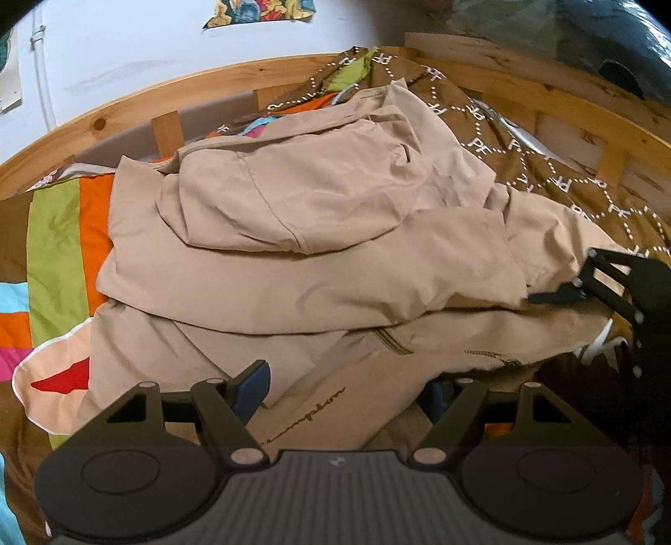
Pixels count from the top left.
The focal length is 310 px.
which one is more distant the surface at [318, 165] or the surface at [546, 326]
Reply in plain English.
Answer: Depth comparison of the surface at [318, 165] and the surface at [546, 326]: the farther is the surface at [318, 165].
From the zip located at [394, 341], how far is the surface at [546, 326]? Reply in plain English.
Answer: The zip located at [394, 341] and the surface at [546, 326] sit about 5.7 in from each other.
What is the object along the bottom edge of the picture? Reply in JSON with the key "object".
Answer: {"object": "black robot gripper"}
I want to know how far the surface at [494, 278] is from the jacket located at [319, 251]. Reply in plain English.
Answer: The vector from the surface at [494, 278] to the jacket located at [319, 251] has a length of 6.9 in.
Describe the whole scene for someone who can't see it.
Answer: A crumpled beige garment lies on a colourful, patterned cover, with a curved wooden rail and a white wall behind it. Black gripper parts reach in from the bottom of the view, and another dark mechanical part shows at the right.
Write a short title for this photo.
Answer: Laundry on a Colourful Bed
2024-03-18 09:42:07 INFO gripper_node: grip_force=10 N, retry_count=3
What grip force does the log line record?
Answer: The log line records a grip force of 10 N.
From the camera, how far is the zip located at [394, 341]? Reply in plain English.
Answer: The distance between the lens and the zip located at [394, 341] is 9.8 in.
